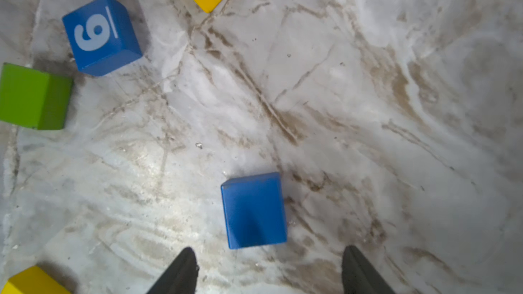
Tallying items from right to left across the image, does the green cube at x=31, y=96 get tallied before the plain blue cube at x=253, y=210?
no
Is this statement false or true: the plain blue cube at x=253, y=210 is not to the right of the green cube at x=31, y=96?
false
